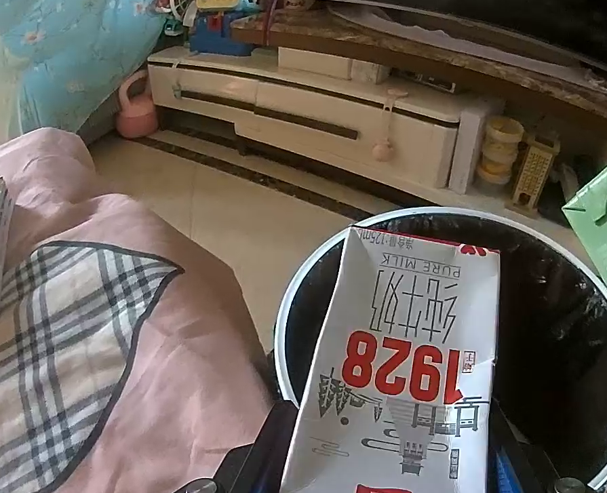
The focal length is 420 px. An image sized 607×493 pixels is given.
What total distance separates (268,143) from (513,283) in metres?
1.087

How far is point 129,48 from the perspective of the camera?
4.345 ft

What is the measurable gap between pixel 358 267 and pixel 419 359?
0.028m

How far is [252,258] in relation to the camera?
3.348ft

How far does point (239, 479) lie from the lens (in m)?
0.073

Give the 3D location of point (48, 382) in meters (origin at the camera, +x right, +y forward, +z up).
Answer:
(-0.160, 0.212, -0.074)

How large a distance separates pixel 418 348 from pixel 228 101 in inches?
50.78

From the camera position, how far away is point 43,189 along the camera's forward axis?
14.53 inches

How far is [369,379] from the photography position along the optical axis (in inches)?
3.54

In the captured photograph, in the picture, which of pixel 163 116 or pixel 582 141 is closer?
pixel 582 141

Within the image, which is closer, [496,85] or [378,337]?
[378,337]

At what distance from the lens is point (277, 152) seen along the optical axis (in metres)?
1.273

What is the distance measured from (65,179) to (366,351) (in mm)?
422

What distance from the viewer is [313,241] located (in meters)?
1.047

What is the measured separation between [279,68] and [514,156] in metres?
0.681

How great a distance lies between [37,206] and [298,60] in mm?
890

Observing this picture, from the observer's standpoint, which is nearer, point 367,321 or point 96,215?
point 367,321

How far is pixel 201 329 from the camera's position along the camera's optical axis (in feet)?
0.777

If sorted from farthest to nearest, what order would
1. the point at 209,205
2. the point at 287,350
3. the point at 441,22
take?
the point at 209,205, the point at 441,22, the point at 287,350

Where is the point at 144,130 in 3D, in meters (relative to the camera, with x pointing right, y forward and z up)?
(-0.631, 1.516, 0.458)

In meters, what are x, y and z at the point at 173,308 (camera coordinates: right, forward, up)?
(-0.080, 0.245, -0.035)

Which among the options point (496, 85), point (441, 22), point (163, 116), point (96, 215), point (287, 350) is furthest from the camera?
point (163, 116)

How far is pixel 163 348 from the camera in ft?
0.721
